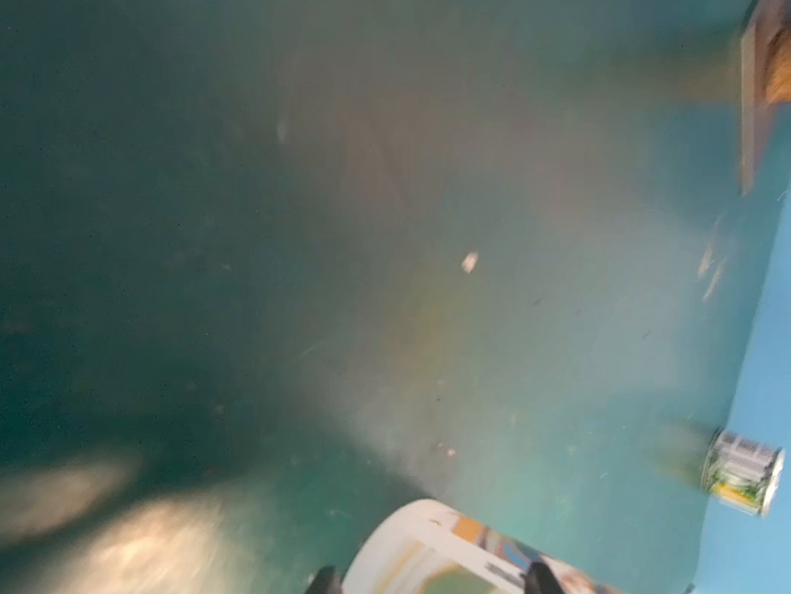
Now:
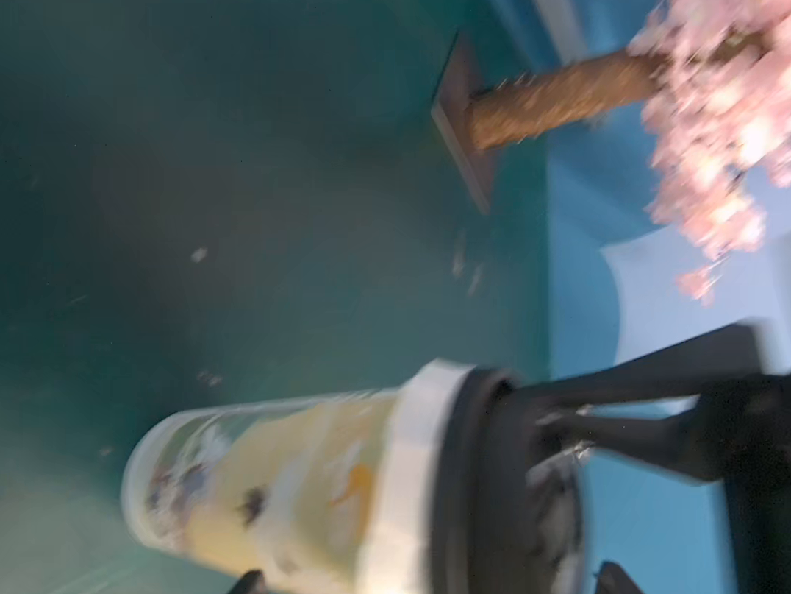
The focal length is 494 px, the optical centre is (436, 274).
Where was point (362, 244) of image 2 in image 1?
[632, 237]
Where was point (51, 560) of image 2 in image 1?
out of view
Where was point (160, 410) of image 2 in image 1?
[383, 500]
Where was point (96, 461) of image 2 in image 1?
[296, 589]
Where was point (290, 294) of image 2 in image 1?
[550, 314]
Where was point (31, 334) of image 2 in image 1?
[236, 410]
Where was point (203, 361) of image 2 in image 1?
[444, 421]
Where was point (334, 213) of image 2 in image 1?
[619, 191]
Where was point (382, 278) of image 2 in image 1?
[638, 284]
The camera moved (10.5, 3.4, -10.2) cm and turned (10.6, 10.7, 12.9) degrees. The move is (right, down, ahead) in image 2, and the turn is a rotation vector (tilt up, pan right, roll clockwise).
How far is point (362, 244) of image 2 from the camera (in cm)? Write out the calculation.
Same point in image 1: (632, 237)
Lens distortion: small
Without the rotation = (632, 237) rotated by (-10.6, -10.7, -12.9) degrees = (529, 297)
Disparity in x = 529 - 362 = 167 px
Pixels from centre = 529 - 436 = 93 px
Depth = (focal length · move right - pixels from centre · move ahead) / disparity = (494 · 10.5 - 93 · (-10.2)) / 167 = (5187 - (-948.6)) / 167 = 6135.6 / 167 = 36.7 cm
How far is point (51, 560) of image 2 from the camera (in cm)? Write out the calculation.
Same point in image 1: out of view, so can't triangulate
Depth ≈ 19.1 cm
